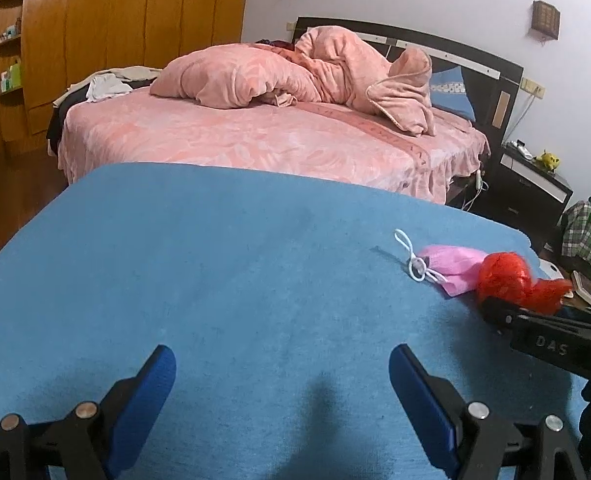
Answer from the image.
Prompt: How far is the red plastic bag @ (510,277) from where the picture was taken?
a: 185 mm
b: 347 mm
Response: a

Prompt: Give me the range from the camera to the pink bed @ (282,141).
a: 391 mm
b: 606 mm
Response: b

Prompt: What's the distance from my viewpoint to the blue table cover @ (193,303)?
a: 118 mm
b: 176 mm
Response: b

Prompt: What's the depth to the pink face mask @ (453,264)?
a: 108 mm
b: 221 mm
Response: b

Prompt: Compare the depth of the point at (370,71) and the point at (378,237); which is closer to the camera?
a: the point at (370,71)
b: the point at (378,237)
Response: b

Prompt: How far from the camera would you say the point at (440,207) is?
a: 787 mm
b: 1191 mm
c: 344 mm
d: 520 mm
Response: c

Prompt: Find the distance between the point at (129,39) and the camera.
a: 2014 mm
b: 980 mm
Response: a

